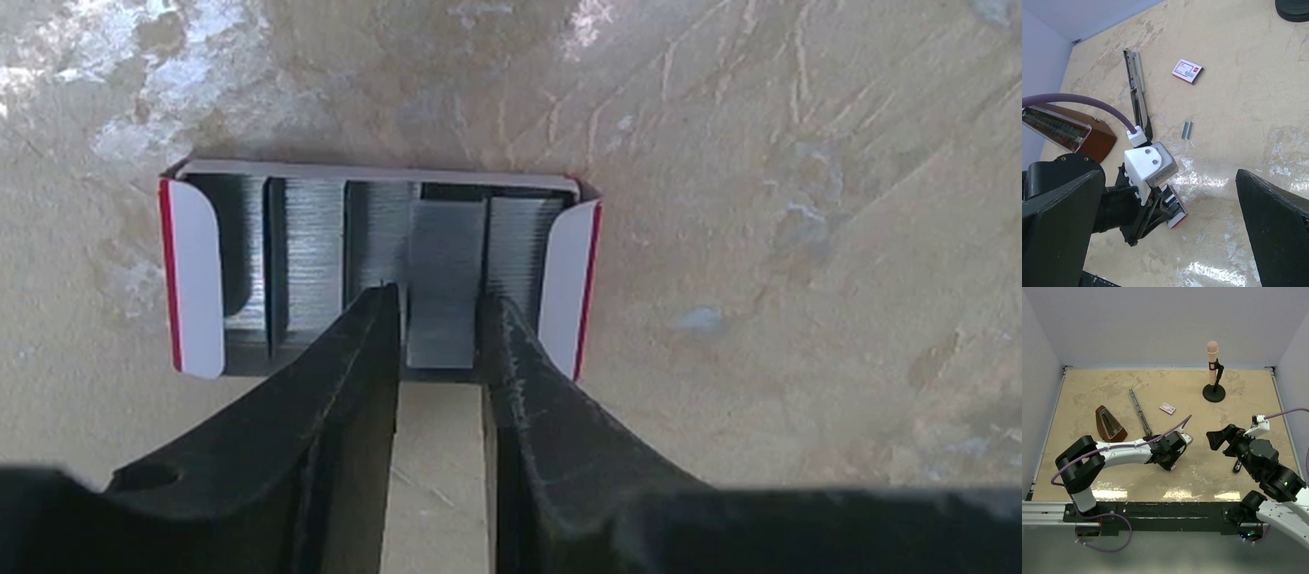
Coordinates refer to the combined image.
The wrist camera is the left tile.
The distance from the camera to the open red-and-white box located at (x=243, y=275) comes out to 14.6 cm.
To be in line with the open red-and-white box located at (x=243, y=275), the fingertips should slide 3.3 cm to the left.
